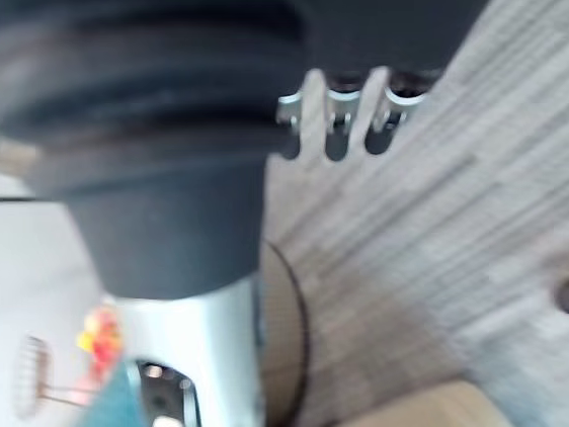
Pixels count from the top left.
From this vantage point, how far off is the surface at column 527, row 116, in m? 0.494 m, roughly.
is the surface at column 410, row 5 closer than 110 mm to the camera Yes.
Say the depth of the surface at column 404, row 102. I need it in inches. Looks like 5.2 in.
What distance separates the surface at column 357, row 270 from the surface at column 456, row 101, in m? Roughly 0.371 m.
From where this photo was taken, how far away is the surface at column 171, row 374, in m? Approximately 0.093 m.
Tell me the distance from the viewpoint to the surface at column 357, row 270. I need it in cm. Its depth is about 64.4 cm.
